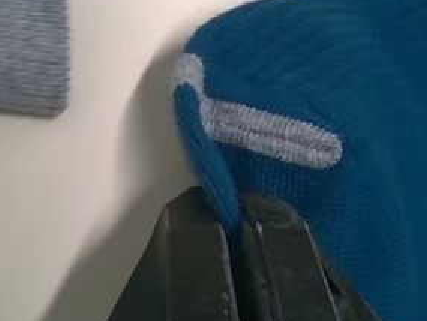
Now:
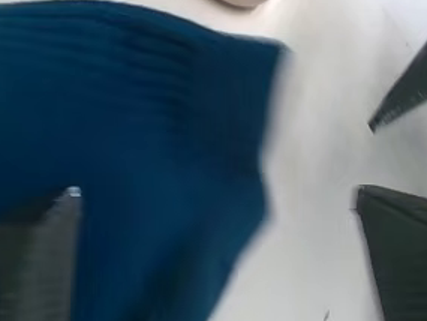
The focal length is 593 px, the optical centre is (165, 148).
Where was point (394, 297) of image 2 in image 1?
on the gripper
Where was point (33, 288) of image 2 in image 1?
on the gripper
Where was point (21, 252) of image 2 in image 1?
on the gripper
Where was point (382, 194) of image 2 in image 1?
on the gripper
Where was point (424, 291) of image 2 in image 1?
on the gripper
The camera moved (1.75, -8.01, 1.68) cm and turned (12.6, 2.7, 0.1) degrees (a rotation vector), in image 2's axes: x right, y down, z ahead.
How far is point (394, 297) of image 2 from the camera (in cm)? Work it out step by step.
In image 1: it moves with the camera, so can't triangulate
Depth by eye: about 8.4 cm
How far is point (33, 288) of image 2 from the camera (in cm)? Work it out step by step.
In image 1: it moves with the camera, so can't triangulate
Depth by eye: about 6.9 cm
